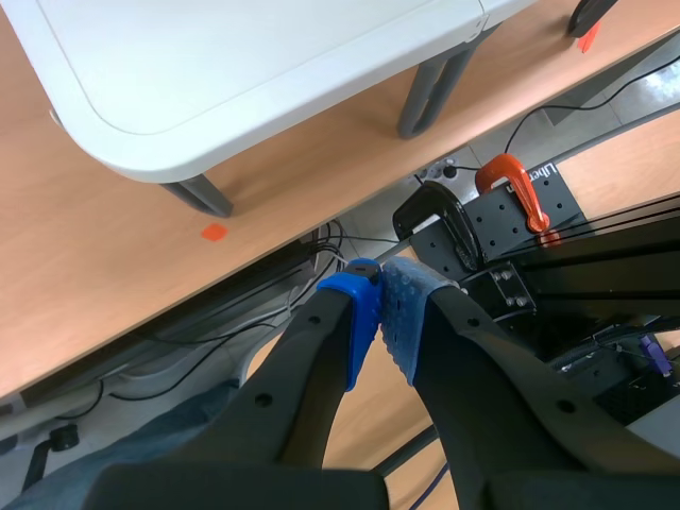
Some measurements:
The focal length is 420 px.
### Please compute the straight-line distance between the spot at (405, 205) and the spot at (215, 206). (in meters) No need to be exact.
0.24m

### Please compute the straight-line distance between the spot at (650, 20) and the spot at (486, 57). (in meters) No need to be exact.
0.22m

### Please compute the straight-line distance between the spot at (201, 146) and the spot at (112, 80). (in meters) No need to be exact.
0.07m

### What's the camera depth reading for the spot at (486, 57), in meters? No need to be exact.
0.50m

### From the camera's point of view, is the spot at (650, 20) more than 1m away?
nope

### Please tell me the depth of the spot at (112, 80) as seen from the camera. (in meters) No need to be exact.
0.25m

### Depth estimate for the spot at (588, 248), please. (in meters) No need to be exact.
0.30m

